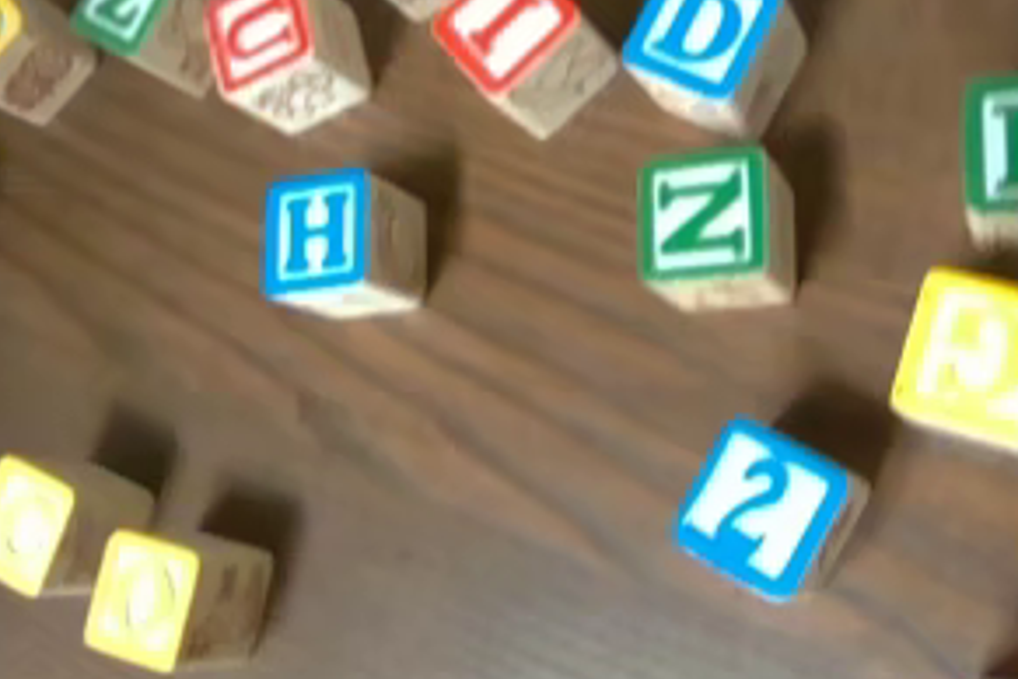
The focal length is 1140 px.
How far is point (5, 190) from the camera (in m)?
0.363
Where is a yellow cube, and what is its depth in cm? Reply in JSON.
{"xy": [984, 344], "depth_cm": 22.9}
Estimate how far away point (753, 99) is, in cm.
26.9
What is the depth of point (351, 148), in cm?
32.3
